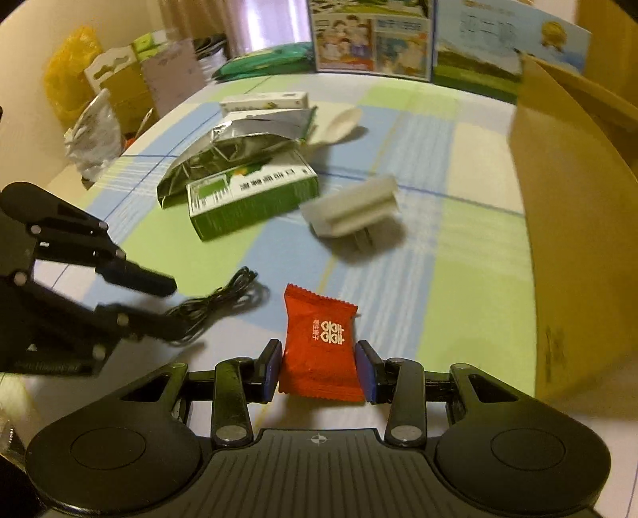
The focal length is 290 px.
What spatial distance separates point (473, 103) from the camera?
1.178ft

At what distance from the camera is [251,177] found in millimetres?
244

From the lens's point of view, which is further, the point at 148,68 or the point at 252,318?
the point at 148,68

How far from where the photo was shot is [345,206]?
18.3 centimetres

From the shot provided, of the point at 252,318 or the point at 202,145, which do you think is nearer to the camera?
the point at 252,318

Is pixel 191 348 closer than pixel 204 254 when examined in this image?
Yes

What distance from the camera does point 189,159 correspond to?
0.249m

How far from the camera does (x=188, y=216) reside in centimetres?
26.5

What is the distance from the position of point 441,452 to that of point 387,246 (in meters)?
0.183

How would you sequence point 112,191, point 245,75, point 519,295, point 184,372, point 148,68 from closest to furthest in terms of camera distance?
point 184,372 < point 519,295 < point 112,191 < point 245,75 < point 148,68

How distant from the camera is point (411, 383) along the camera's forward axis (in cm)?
7.6

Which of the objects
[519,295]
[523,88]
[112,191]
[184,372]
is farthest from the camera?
[112,191]

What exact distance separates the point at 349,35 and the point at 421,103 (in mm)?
189

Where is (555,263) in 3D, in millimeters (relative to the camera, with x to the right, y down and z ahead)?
(159, -5, 147)

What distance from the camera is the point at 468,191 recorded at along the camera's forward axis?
0.248 metres

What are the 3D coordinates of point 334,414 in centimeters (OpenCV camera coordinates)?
(1.2, 8.2, 15.7)

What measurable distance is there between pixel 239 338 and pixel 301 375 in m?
0.078

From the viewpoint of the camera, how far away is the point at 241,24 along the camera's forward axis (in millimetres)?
1055

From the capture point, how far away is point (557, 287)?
0.453 ft

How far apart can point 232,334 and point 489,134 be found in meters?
0.375

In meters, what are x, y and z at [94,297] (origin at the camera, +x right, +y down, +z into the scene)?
(-0.204, 0.023, 0.220)

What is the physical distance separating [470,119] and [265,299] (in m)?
0.364

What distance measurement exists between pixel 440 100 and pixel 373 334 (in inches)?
15.16
